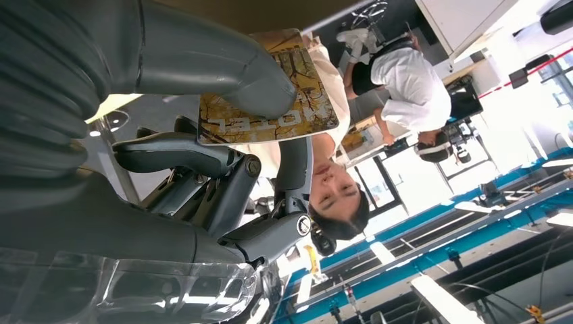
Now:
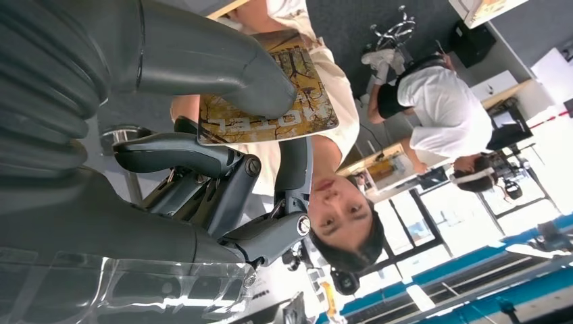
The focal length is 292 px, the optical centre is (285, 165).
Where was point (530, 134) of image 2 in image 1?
[481, 109]
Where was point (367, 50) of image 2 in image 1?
[343, 28]
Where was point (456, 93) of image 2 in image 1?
[423, 74]
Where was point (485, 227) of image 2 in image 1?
[437, 187]
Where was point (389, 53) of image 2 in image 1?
[363, 33]
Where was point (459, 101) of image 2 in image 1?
[426, 82]
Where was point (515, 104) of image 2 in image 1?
[470, 81]
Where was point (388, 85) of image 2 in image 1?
[362, 63]
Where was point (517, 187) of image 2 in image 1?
[467, 152]
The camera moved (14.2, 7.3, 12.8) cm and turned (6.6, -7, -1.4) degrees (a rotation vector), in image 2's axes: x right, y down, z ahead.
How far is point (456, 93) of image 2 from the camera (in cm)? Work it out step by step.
In image 1: (423, 74)
Lens distortion: small
Corrected for the turn = (423, 74) rotated by (-6.6, 7, 1.4) degrees = (467, 109)
Shift in y = 109 - 93 = 16 px
Pixels from centre = 109 - 165 = -56 px
Depth = (focal length · move down - pixels from centre · move ahead) / shift = (292 · 7.3 - (-56) · 12.8) / 16 = (2131.6 - (-716.8)) / 16 = 2848.4 / 16 = 178.0 cm
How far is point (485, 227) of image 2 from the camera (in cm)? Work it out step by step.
In image 1: (437, 187)
Lens distortion: small
Corrected for the turn = (437, 187) rotated by (-6.6, 7, 1.4) degrees = (488, 229)
Shift in x = 488 - 485 = 3 px, too small to triangulate
Depth by eye ≈ 525.3 cm
